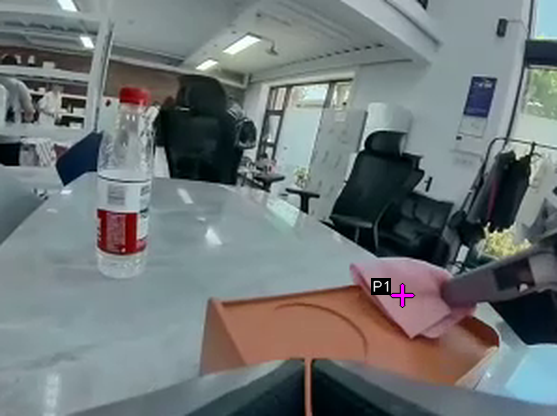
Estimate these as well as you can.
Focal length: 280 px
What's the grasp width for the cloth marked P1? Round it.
I'd put it at 4 inches.
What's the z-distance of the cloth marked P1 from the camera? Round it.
The camera is 10 inches from the cloth marked P1.
